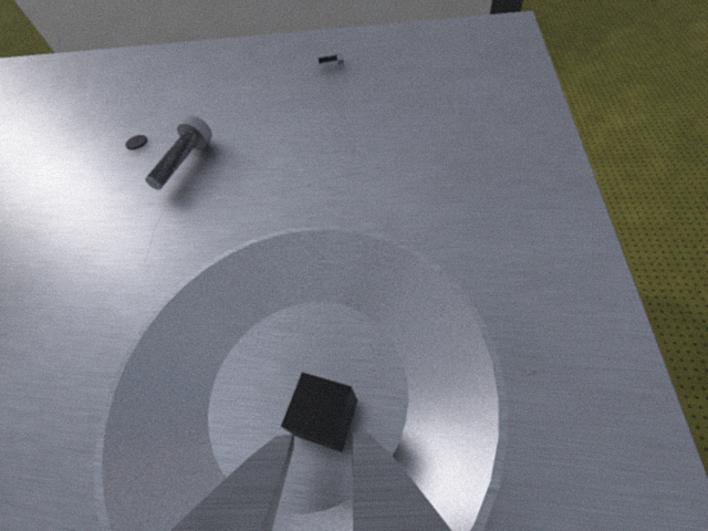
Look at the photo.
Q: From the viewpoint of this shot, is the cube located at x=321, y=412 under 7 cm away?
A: no
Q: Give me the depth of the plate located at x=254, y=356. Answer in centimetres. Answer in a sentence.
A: Its depth is about 17.1 cm.
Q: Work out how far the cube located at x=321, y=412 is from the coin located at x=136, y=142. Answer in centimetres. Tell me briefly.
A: Straight line: 28.4 cm.
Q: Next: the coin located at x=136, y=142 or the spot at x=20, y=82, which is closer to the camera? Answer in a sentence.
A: That's the coin located at x=136, y=142.
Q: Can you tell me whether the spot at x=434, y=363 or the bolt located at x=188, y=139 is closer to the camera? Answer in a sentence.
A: The spot at x=434, y=363 is in front.
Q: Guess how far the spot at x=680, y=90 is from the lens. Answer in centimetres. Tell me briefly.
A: Roughly 151.1 cm.
